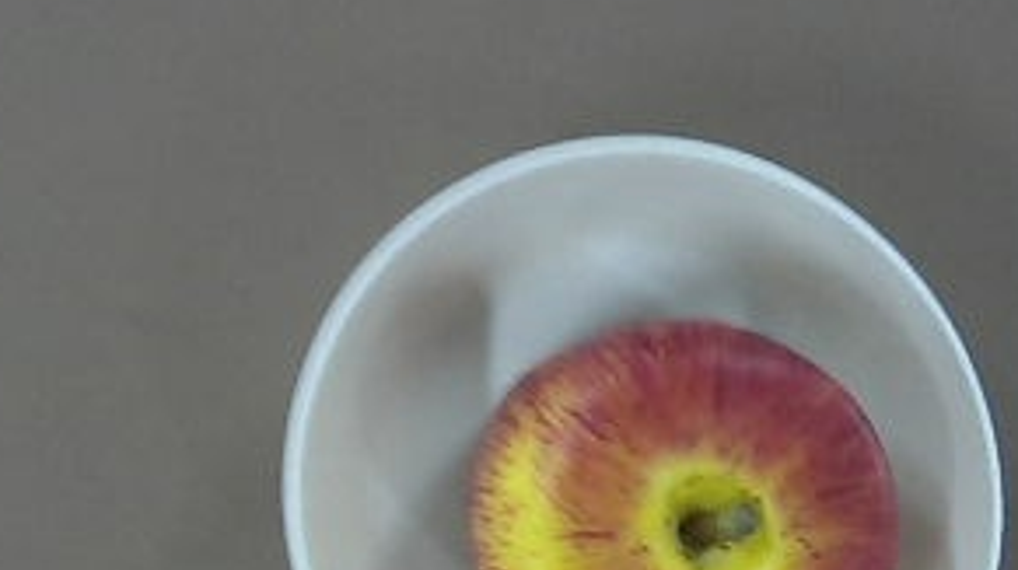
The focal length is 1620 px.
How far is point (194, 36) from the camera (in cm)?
28.5
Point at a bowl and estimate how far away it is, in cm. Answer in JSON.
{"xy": [561, 243], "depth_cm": 27.7}
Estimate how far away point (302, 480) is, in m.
0.263
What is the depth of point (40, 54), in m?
0.286
